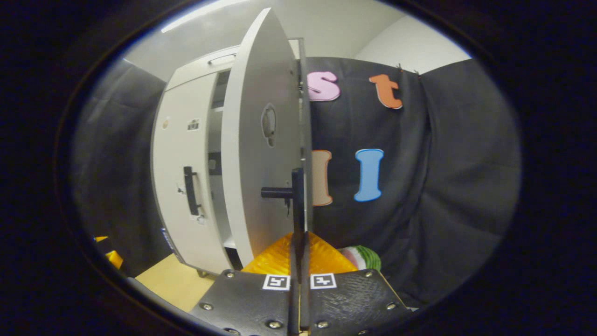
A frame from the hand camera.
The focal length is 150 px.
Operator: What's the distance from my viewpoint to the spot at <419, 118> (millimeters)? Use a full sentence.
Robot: The distance from the camera to the spot at <419, 118> comes out to 633 mm.
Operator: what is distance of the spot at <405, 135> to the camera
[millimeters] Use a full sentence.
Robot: Relative to the camera, the spot at <405, 135> sits at a depth of 676 mm.
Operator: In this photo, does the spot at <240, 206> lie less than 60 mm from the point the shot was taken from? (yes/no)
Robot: No
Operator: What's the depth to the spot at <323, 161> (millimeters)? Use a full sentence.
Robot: From where the picture was taken, the spot at <323, 161> is about 720 mm away.
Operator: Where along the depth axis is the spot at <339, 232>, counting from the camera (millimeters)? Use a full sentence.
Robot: Seen from the camera, the spot at <339, 232> lies at a depth of 780 mm.
